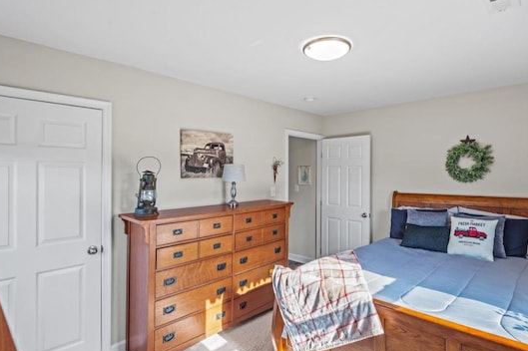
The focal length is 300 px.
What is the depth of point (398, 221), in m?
3.629
